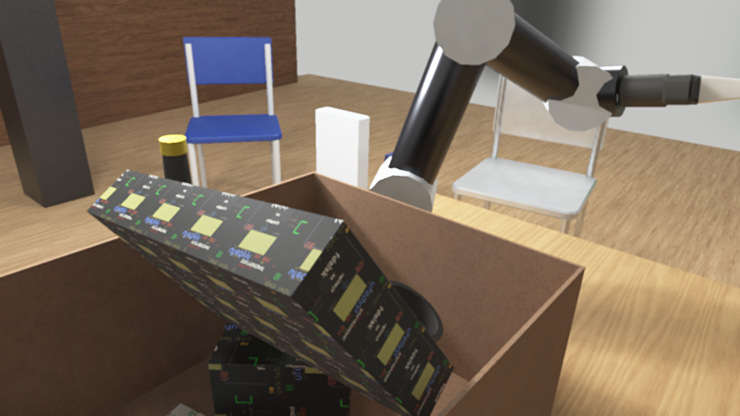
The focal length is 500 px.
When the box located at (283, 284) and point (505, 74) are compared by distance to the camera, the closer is the box located at (283, 284).
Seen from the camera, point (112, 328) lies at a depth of 56.5 cm.
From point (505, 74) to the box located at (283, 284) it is 56.6 cm.
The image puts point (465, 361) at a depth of 65.2 cm.
